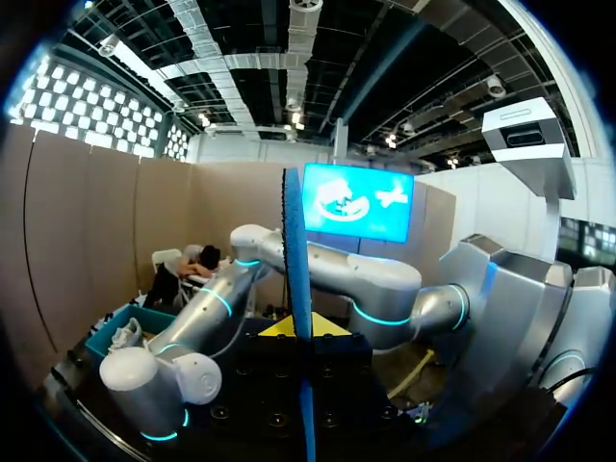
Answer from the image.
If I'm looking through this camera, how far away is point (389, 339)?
about 32.8 cm
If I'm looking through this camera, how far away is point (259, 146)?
about 712.2 cm
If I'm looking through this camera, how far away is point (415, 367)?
about 154.3 cm
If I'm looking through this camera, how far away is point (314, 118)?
about 626.5 cm
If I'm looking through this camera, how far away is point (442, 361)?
about 39.9 cm
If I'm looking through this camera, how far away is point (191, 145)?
about 670.1 cm
